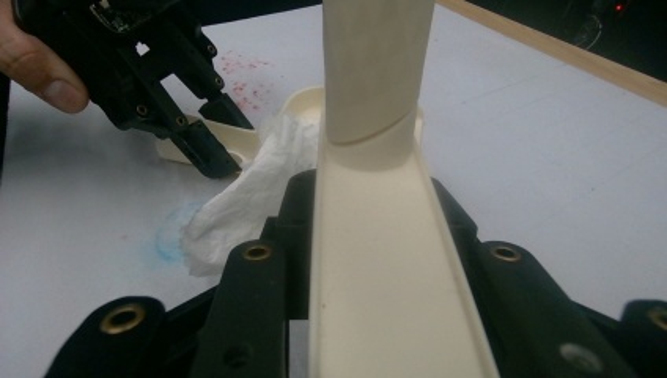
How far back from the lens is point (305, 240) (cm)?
8.1 centimeters from the camera.

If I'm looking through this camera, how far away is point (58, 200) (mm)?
Roughly 217 millimeters.

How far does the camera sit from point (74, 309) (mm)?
Approximately 168 millimeters.

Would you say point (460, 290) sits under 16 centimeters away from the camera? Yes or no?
yes

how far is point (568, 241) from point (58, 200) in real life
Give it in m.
About 0.314 meters, straight-line.

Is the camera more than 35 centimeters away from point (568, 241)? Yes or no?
no

